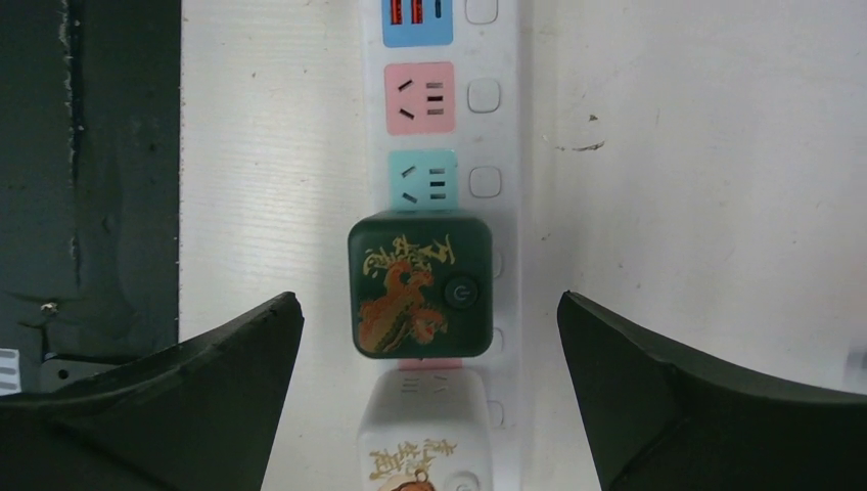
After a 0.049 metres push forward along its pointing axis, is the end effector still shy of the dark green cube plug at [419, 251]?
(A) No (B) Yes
(A)
